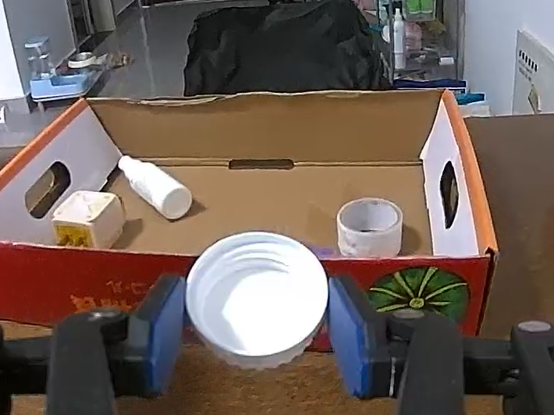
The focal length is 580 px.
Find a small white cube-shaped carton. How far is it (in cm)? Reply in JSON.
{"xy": [90, 218], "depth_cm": 41.7}
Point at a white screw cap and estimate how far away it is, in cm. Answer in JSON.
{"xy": [257, 300], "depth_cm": 13.6}
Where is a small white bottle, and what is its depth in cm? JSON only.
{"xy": [156, 186], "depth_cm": 46.7}
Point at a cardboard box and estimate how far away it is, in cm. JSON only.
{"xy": [463, 182], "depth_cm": 36.1}
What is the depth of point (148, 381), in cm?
9.2
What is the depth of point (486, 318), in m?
0.33
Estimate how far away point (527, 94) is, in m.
1.36
